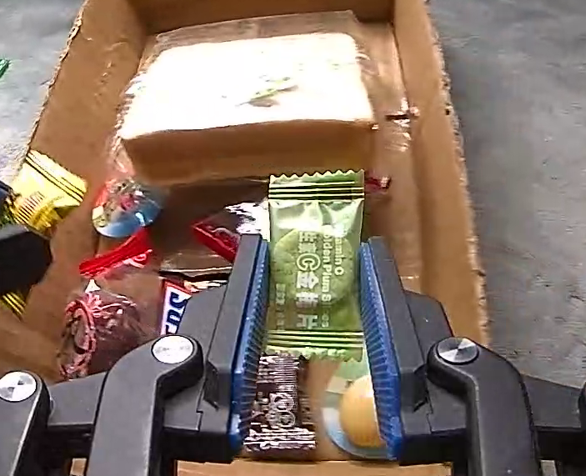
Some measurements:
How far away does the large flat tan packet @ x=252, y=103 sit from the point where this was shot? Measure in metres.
0.203
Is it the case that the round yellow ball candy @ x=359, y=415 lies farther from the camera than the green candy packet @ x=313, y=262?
Yes.
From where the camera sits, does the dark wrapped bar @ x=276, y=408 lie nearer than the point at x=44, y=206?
No.
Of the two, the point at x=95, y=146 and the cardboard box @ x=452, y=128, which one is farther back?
point at x=95, y=146
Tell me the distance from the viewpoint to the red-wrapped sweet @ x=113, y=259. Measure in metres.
0.208
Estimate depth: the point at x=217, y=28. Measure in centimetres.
24.5
